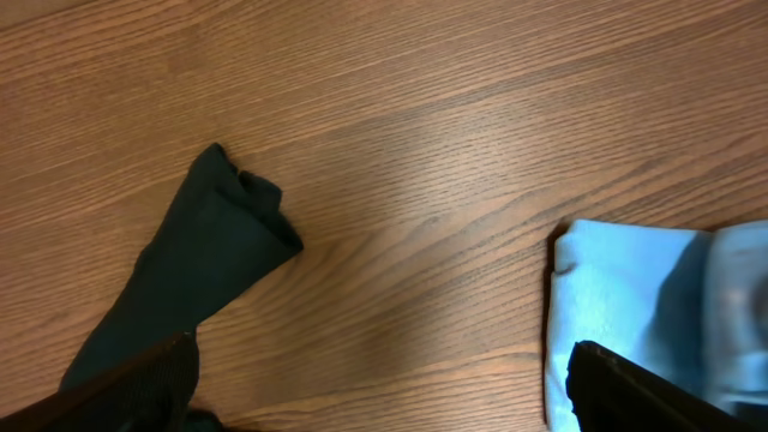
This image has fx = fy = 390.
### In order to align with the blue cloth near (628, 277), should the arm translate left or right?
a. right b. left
a.

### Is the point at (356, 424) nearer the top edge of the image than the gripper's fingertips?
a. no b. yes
a.

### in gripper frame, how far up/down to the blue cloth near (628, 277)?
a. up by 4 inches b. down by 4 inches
b.

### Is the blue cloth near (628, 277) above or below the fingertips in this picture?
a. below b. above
b.

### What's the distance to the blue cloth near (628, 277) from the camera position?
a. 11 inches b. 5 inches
a.

